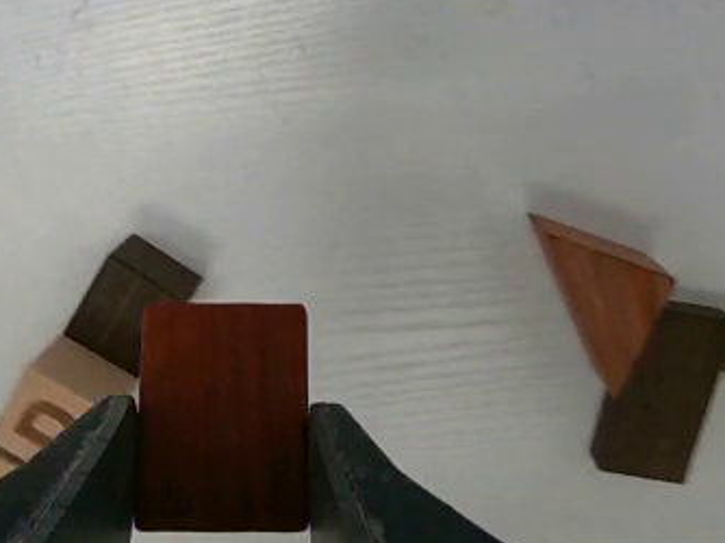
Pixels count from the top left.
Question: So how far away from us is the red-brown block near (x=222, y=374) in this picture? Round it.
Answer: 0.14 m

Question: what depth is point (x=248, y=185) at
Round it.
Answer: 0.28 m

Question: From the camera, how far is point (x=259, y=409)? Round it.
Answer: 0.14 m

Question: How long would a straight line from the red-brown block near (x=222, y=374) to point (x=448, y=539) be? Round it.
Answer: 0.07 m

Question: Tell me if point (x=448, y=539) is farther away than point (x=324, y=433). Yes or no?
Answer: no

Question: Could you estimate how far point (x=255, y=248) is from the camera? Round it.
Answer: 0.29 m

